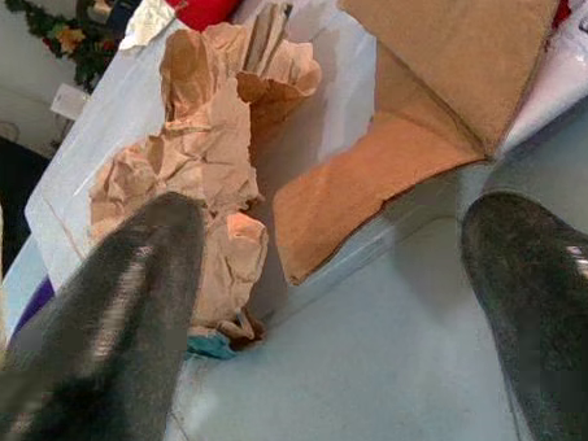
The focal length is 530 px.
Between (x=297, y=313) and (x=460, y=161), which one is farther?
(x=297, y=313)

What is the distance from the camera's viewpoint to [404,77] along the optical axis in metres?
0.125

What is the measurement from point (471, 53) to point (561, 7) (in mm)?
18

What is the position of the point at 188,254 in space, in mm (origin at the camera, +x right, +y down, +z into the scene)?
(-17, 5, 83)

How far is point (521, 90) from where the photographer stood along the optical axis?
93 millimetres

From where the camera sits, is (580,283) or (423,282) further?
(423,282)

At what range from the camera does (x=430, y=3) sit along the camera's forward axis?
0.392 feet

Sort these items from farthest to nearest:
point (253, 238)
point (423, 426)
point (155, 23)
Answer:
point (155, 23) > point (253, 238) > point (423, 426)

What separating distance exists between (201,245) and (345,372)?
50mm

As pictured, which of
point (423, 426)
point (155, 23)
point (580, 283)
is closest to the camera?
point (580, 283)

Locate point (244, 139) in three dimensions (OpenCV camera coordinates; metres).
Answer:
(-0.015, -0.024, 0.153)

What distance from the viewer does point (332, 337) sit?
127mm

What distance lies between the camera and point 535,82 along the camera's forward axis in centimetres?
9.4

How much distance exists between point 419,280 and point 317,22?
0.428 feet

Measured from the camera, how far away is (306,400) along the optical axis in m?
0.126

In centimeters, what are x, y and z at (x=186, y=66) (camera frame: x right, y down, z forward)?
(-3.5, -4.9, 16.5)

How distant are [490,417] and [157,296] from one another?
59 mm

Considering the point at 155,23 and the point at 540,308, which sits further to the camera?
the point at 155,23

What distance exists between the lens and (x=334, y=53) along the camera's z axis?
7.17 inches

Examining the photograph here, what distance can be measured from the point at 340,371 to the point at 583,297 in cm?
6.3

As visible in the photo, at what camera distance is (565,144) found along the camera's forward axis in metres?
0.097

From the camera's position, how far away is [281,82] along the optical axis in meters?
0.170
